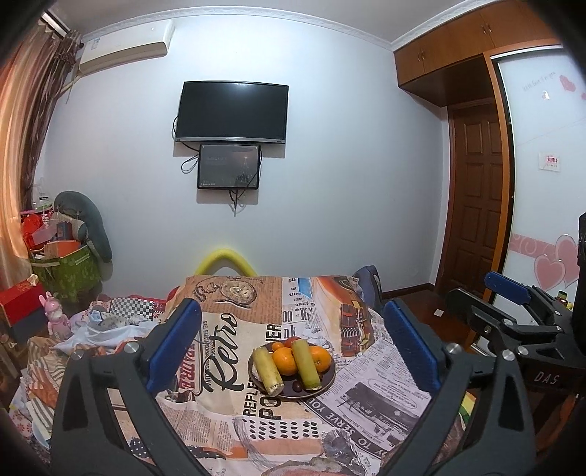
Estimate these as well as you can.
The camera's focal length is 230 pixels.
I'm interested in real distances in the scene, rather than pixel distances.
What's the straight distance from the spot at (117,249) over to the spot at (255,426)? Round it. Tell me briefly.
Somewhere around 1.55 m.
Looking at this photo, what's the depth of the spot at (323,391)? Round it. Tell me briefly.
0.38 m, roughly.
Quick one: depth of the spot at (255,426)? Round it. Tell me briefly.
Looks like 0.28 m.
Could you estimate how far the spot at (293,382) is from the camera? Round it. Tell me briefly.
0.40 m.
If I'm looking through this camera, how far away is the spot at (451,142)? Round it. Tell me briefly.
Depth: 1.75 m.
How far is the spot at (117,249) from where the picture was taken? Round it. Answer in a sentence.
The camera is 1.24 m from the spot at (117,249).
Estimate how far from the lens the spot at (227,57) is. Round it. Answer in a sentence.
The depth is 1.19 m.
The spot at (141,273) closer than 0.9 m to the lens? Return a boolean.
False
